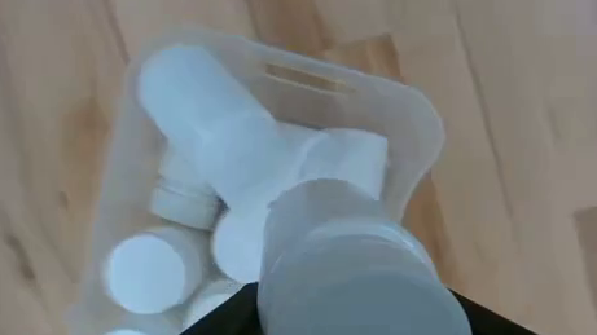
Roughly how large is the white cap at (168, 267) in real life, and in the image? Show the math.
Actual span ≈ 4.6 cm
Edges: (104, 284), (207, 258)
Apparent span = √((207 - 104)² + (284 - 258)²) = 106 px
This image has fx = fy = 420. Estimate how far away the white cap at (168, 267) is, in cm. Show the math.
Depth = focal length · actual span / apparent span = 420 · 4.6 / 106 = 18.2 cm
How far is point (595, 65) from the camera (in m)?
0.271
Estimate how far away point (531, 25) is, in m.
0.265
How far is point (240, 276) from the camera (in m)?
0.186
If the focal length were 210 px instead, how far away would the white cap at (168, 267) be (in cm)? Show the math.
Depth = focal length · actual span / apparent span = 210 · 4.6 / 106 = 9.1 cm
